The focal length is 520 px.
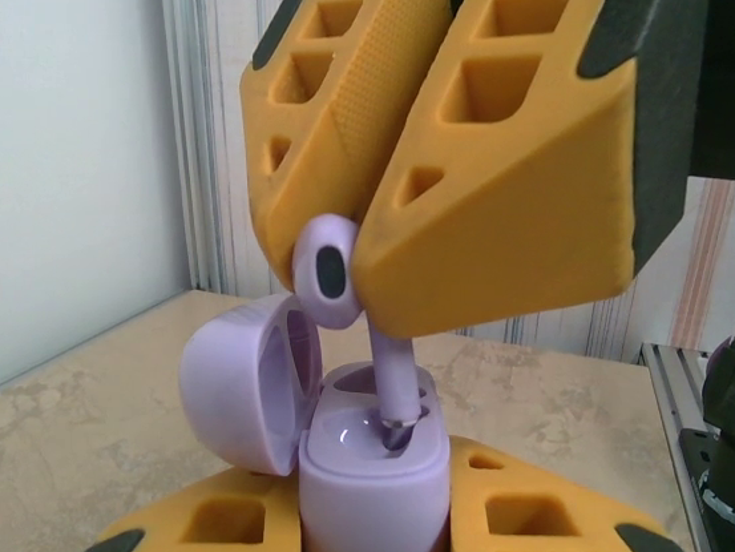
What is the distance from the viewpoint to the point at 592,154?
5.8 centimetres

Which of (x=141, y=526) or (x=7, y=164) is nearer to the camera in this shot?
(x=141, y=526)

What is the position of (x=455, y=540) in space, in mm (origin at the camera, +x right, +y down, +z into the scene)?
(10, 31, 61)

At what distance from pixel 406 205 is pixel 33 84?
2.601 feet

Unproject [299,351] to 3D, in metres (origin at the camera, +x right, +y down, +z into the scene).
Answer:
(-0.012, 0.013, 0.090)

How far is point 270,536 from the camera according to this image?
0.206 feet

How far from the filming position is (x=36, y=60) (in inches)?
26.60

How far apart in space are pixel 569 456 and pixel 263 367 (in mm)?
500

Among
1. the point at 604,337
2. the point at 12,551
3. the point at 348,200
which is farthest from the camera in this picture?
the point at 604,337

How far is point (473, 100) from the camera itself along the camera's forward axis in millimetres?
71

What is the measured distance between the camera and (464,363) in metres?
0.670

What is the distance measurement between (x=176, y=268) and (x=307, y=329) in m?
0.962

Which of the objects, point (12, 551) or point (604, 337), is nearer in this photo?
point (12, 551)

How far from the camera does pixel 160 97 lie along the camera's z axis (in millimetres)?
883

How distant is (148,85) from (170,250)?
0.944 ft

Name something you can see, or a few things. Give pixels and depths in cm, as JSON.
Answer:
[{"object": "purple charging case", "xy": [372, 486], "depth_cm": 6.2}, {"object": "purple earbud", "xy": [328, 269], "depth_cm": 6.6}]

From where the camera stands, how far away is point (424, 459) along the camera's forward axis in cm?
6.5

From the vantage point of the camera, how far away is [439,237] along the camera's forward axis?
0.201 feet
